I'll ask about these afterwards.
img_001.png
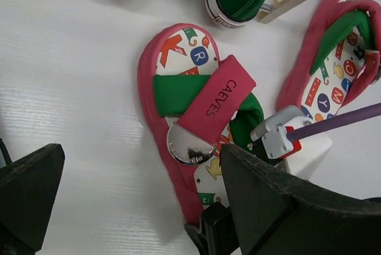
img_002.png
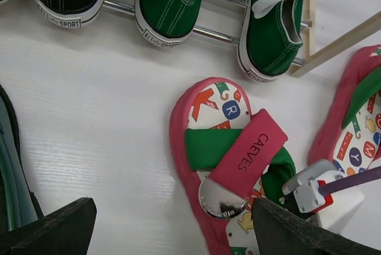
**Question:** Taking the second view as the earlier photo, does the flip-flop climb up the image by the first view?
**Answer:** yes

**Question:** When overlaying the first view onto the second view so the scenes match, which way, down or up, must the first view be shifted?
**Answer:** down

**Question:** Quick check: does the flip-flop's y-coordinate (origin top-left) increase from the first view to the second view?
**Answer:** yes

